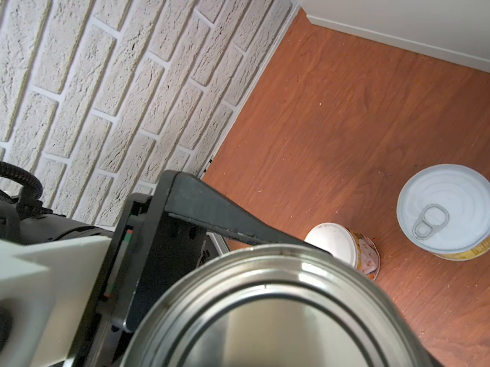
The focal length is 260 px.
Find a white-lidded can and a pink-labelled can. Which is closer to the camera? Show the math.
White-lidded can: pixel (448, 217), depth ≈ 22.2 cm
Pink-labelled can: pixel (351, 248), depth ≈ 26.1 cm
Comparison: 22.2 < 26.1
Answer: white-lidded can
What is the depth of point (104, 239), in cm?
11.9
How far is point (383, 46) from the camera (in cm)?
37.6
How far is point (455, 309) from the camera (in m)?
0.252
